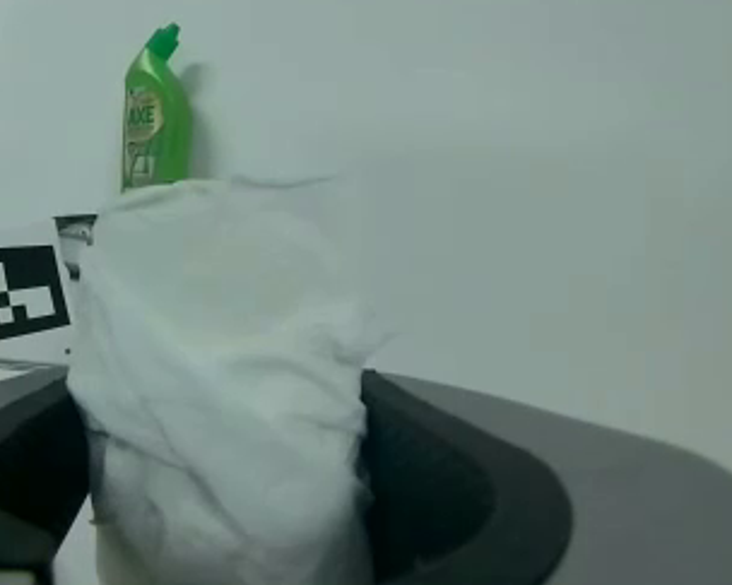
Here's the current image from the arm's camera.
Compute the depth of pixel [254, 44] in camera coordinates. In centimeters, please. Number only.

32.4

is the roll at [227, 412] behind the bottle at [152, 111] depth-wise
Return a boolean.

false

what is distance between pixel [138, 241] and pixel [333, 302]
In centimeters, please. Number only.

4.6

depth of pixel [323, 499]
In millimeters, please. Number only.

78

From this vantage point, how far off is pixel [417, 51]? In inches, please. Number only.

12.6

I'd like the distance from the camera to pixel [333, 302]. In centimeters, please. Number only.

8.4

